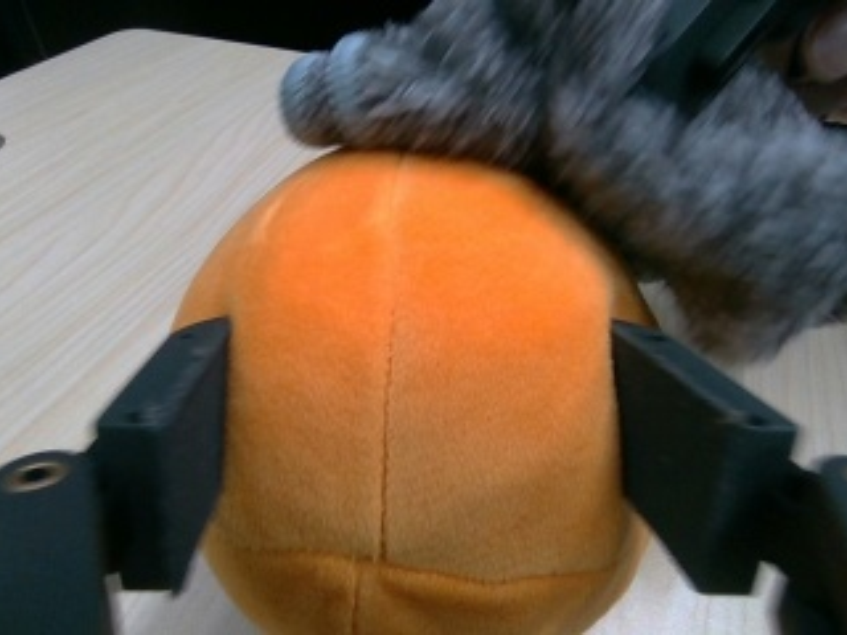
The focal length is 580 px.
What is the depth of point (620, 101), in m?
0.103
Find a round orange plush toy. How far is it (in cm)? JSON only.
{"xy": [419, 289], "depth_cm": 8.2}
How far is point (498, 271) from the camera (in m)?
0.084
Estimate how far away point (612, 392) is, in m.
0.085
